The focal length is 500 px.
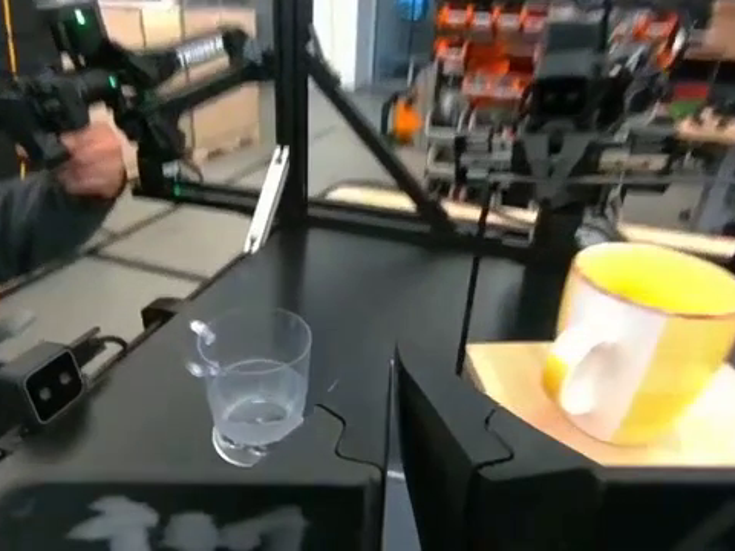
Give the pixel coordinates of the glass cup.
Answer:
(256, 381)

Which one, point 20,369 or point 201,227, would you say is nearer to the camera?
point 20,369

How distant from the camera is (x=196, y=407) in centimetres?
37.2

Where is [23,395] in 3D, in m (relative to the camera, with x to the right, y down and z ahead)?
(-0.237, 0.083, 0.324)

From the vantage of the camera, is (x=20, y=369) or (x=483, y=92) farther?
(x=483, y=92)

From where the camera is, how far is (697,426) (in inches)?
12.74

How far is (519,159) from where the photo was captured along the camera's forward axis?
1.437 ft

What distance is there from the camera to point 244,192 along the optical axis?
2.467 feet

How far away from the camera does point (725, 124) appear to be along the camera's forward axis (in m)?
1.988

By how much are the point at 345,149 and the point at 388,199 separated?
2.732m

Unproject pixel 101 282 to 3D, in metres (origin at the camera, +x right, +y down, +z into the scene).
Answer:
(-1.194, 0.031, 2.136)

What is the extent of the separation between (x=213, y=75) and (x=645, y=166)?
0.587m

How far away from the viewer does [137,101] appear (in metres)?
0.671

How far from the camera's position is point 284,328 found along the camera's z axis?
1.114 ft

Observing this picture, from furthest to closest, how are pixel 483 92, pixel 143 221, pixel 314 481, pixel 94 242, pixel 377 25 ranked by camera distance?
pixel 377 25 > pixel 143 221 > pixel 94 242 > pixel 483 92 > pixel 314 481

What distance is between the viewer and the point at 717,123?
6.572ft

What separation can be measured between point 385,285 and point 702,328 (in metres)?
0.339

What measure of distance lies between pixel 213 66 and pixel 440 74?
1.573 meters
